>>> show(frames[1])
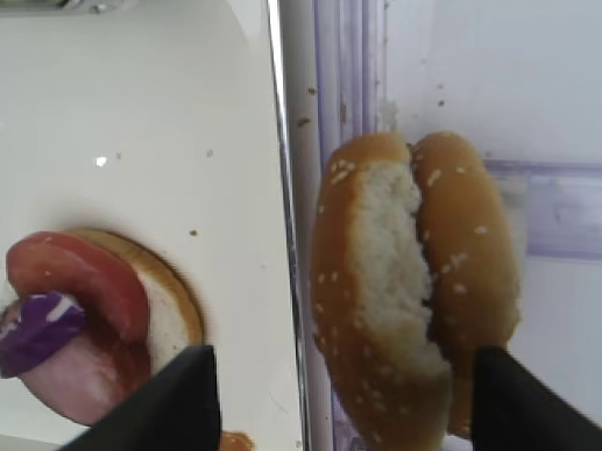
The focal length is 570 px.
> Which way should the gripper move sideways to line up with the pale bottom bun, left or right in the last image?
Left.
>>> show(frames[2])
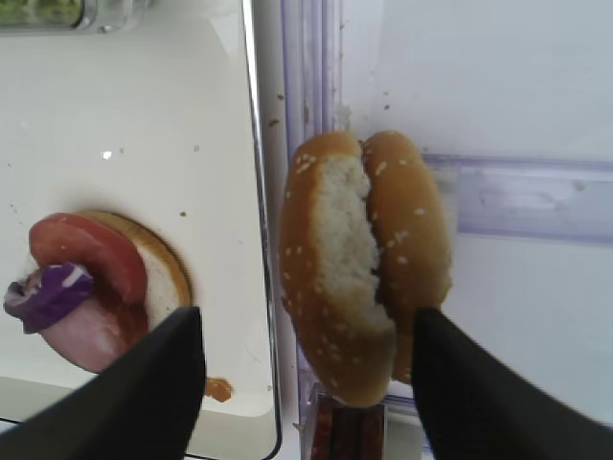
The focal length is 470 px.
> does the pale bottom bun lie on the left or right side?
Left.
